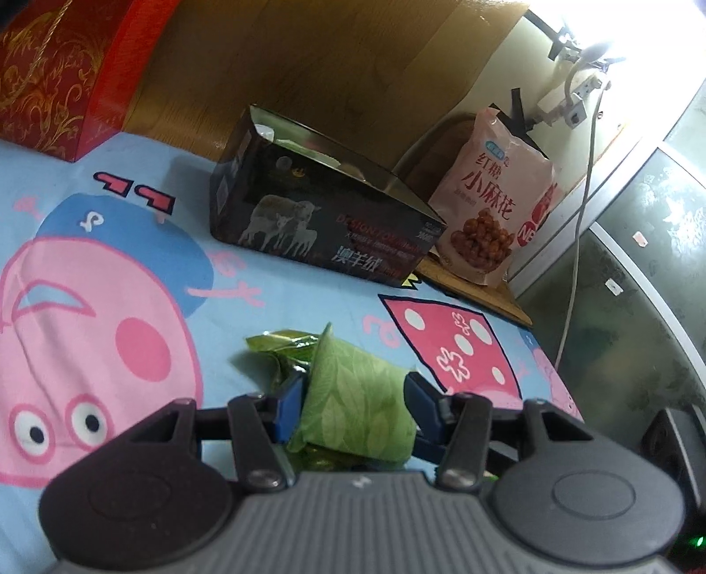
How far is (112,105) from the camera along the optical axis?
0.619ft

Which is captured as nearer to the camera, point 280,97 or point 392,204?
point 392,204

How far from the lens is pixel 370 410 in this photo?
0.147 m

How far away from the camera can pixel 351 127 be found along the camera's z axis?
371 millimetres

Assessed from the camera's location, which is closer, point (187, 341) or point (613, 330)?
point (187, 341)

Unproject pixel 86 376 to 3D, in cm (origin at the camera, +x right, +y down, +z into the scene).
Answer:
(-12.1, 3.2, 10.5)

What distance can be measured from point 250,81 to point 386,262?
25.3 centimetres

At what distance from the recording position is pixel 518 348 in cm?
45.1

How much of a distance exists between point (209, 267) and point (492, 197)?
1.239 feet

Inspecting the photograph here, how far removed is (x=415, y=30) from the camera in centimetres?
27.5

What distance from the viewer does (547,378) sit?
1.469 ft

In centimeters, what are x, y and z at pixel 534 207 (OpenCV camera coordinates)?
(27.1, -15.2, 44.7)

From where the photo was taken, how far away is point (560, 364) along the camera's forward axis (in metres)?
0.589

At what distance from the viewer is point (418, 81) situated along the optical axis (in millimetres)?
330

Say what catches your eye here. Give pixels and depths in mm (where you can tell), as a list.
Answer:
- light green snack packet (355, 397): 146 mm
- white cable (577, 246)
- cartoon bedsheet (110, 309): 134 mm

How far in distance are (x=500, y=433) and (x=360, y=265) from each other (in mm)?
226

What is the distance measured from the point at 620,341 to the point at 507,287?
10.88 inches
